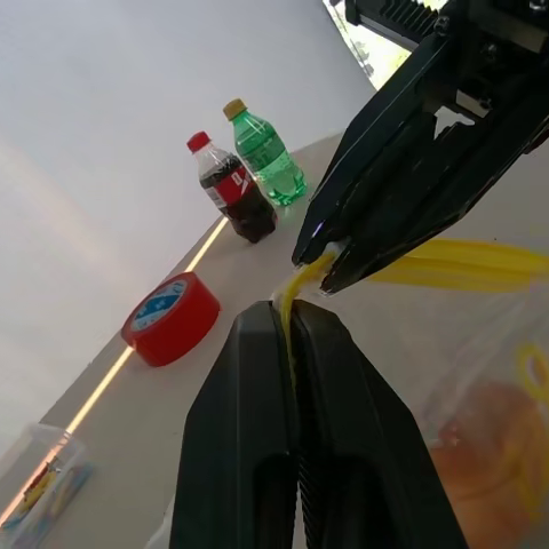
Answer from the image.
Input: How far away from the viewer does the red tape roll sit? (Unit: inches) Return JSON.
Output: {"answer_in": 20}
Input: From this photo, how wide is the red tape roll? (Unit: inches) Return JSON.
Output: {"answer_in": 4}
